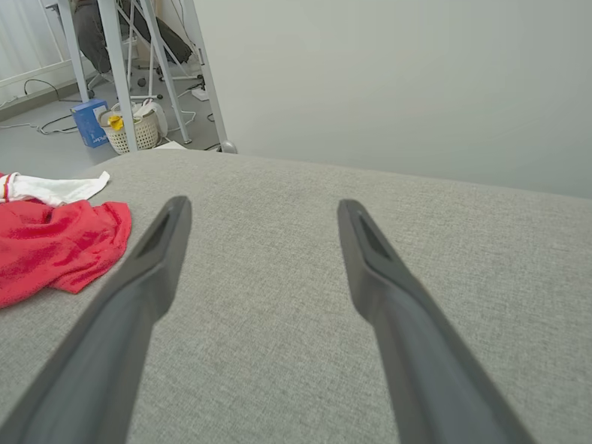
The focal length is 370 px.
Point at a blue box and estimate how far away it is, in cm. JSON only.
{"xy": [86, 113], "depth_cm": 158.0}
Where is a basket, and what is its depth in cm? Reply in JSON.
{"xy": [146, 124], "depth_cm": 143.1}
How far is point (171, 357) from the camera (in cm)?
21.6
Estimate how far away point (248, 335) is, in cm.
21.8
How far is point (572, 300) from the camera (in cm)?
19.5
